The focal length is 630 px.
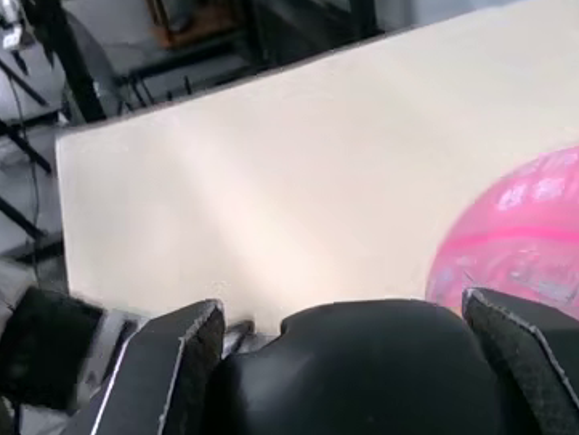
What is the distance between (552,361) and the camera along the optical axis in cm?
7.1

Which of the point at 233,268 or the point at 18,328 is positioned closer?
the point at 18,328

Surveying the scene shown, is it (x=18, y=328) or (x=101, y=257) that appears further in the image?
(x=101, y=257)

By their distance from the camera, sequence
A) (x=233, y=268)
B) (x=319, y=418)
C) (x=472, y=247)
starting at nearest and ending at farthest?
(x=319, y=418), (x=472, y=247), (x=233, y=268)

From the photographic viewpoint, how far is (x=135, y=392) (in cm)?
6.9

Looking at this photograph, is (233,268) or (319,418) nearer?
(319,418)

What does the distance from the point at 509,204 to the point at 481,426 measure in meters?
0.219

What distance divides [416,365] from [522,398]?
0.014 meters

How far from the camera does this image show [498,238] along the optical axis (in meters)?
0.265

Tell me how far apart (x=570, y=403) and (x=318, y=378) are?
0.091 ft

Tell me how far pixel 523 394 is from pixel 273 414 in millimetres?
31

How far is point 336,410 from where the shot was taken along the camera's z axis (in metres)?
0.070

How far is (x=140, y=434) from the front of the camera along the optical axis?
0.207 feet

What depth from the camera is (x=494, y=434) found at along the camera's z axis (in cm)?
6.9

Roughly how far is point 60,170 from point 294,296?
38.7 centimetres

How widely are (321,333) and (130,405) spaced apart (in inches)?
1.03

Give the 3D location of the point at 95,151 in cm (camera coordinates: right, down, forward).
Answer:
(-23.4, -7.8, 76.1)

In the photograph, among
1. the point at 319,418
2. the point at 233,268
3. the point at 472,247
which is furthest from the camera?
the point at 233,268

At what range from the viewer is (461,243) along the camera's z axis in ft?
0.950

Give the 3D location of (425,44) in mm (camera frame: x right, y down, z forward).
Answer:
(176, -223, 836)

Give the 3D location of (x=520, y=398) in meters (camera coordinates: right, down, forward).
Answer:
(0.028, 0.022, 0.075)

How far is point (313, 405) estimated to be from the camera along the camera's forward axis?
0.071 metres

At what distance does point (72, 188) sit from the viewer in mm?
696
